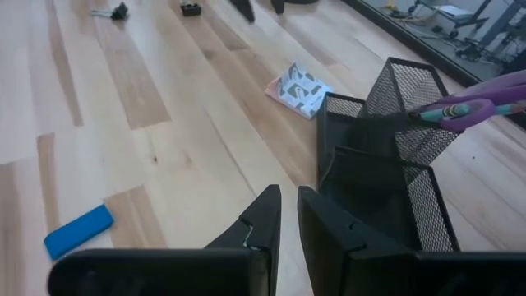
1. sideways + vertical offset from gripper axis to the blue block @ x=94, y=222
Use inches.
Left: 6.1 in and down: 3.2 in
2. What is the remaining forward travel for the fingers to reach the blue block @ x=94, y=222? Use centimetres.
9.3 cm
